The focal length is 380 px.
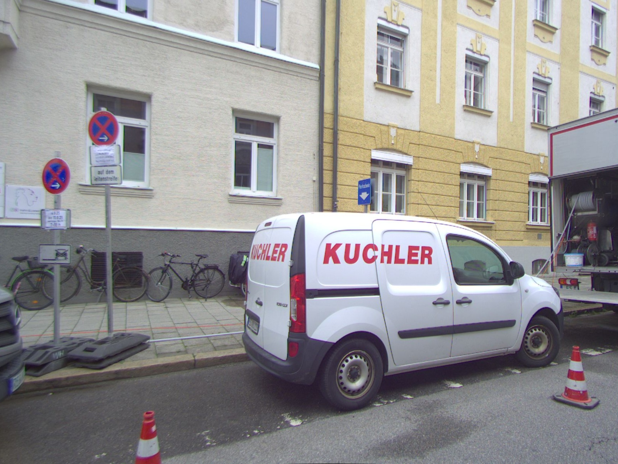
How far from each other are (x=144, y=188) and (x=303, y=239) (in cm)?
636

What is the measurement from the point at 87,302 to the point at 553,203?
381 inches

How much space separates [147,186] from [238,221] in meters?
2.12

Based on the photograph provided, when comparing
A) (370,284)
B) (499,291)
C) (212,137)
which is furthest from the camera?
(212,137)

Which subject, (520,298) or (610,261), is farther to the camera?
(610,261)

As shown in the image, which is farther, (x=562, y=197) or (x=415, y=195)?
(x=415, y=195)

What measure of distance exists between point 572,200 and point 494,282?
188 inches

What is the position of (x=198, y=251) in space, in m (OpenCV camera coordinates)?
(-2.51, 0.43, 8.91)

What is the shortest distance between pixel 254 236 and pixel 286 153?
6.14 m

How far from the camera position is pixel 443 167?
12278mm

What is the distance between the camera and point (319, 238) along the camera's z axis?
345cm

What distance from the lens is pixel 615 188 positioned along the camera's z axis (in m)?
8.14

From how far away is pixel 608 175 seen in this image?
7928mm

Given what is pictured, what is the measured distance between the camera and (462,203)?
42.6 feet

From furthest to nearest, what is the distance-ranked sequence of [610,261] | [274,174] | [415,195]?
1. [415,195]
2. [274,174]
3. [610,261]

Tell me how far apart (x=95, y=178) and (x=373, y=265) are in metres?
3.54

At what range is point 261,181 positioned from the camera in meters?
9.96

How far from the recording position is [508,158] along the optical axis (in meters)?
13.7

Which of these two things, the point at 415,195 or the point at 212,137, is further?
the point at 415,195

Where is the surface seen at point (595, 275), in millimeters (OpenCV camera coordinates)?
(6030, 875, 7608)

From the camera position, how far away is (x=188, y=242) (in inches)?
352

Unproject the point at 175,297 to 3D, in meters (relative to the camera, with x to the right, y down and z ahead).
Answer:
(-2.91, 1.37, 8.56)

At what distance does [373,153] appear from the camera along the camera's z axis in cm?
1107
